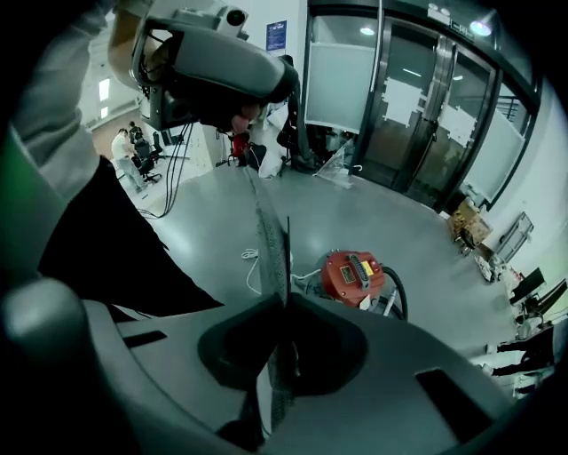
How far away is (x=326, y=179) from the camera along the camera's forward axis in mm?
1836

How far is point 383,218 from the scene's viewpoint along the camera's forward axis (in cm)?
132.6

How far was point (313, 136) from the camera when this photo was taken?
2140mm

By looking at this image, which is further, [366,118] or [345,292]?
[366,118]

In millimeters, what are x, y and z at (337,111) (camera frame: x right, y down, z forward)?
(776, -1656, 1512)

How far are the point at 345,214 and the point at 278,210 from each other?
71.8 cm

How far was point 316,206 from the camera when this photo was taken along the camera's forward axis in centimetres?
142.0

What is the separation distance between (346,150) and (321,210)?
4.357 feet

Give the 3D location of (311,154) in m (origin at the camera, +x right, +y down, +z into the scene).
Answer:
(0.485, -1.250, 2.143)

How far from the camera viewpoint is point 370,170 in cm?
182.4

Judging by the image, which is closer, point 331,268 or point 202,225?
point 331,268

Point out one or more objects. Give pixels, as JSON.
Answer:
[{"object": "blue wall sign", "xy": [275, 36]}]

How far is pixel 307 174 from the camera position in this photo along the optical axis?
192.7cm

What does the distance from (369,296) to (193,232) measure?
4.528ft

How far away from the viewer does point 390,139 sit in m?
1.37

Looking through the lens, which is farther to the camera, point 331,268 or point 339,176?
point 339,176

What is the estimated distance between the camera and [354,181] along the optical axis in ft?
6.11

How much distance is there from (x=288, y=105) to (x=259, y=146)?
2.135 feet
